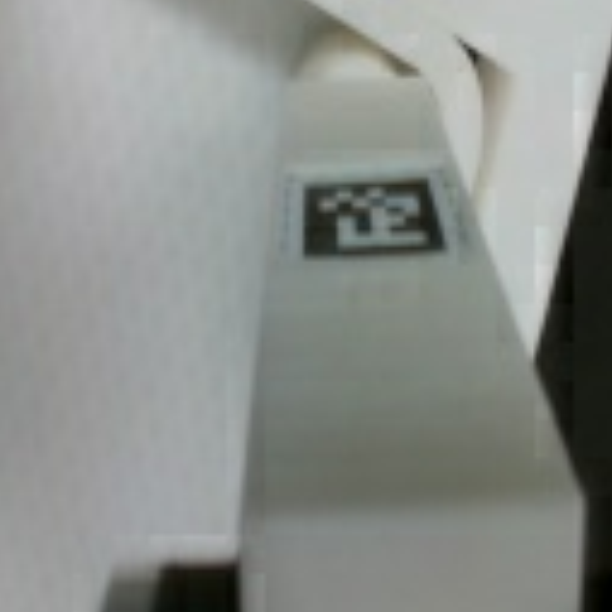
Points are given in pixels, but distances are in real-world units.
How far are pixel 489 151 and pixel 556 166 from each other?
16 millimetres

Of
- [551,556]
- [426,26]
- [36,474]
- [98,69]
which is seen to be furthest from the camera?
[36,474]

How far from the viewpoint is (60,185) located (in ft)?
0.652

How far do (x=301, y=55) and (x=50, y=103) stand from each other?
2.49 inches

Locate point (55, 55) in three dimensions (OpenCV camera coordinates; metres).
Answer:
(-0.062, -0.035, 0.192)

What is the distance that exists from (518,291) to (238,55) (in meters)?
0.077

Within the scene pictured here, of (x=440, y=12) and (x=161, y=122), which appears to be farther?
(x=161, y=122)

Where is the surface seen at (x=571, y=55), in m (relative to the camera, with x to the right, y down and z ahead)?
(0.060, -0.032, 0.169)

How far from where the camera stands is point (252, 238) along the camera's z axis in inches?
7.99

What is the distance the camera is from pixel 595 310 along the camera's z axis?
211 millimetres

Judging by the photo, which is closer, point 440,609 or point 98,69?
point 440,609

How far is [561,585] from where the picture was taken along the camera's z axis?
0.237 feet

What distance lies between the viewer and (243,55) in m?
0.193

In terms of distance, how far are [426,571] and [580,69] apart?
4.72 inches

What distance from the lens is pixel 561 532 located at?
0.232ft

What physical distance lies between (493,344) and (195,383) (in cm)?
13.6

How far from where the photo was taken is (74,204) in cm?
20.0

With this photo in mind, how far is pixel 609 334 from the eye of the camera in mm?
213

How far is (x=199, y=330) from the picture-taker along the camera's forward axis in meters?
0.208

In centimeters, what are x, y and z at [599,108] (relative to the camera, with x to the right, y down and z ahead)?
(7.9, -3.0, 20.0)

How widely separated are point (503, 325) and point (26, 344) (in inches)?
6.04

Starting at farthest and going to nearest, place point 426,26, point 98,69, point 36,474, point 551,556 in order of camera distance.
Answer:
point 36,474 → point 98,69 → point 426,26 → point 551,556

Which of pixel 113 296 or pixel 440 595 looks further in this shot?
pixel 113 296
